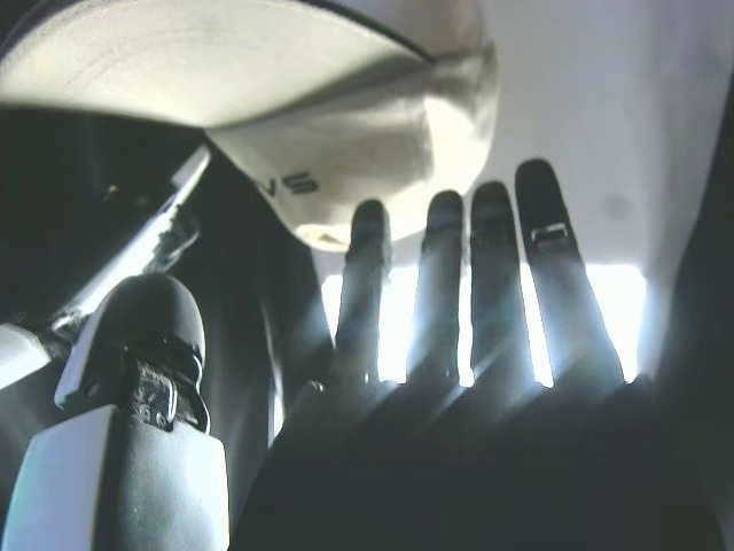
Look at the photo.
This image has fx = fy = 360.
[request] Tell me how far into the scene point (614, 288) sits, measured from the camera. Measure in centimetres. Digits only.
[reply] 53.7
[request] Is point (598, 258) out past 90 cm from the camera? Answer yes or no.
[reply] no
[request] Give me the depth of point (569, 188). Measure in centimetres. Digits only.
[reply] 49.5
